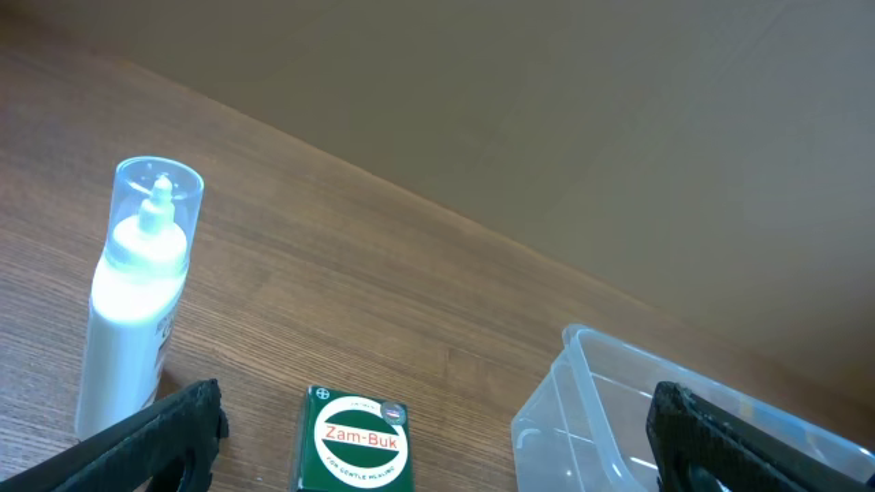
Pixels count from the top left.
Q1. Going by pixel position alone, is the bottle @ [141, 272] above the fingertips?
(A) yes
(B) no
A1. (A)

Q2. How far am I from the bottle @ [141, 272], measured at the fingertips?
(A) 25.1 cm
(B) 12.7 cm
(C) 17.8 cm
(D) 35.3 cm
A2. (B)

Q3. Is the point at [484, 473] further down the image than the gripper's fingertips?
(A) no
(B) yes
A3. (B)

